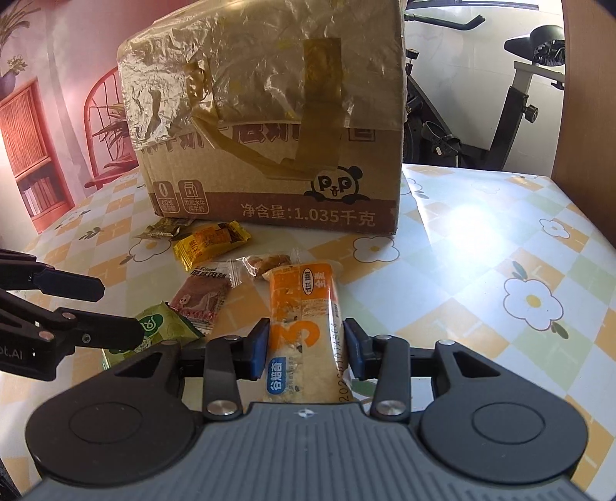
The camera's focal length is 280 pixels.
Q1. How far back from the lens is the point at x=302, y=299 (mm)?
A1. 138mm from the camera.

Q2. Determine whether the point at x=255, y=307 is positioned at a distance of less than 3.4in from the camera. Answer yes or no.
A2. no

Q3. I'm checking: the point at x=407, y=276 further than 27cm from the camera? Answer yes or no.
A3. no

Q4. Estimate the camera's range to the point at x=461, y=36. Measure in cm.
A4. It's about 81.5cm away.

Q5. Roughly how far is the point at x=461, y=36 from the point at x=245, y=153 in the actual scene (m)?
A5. It comes to 1.235m.

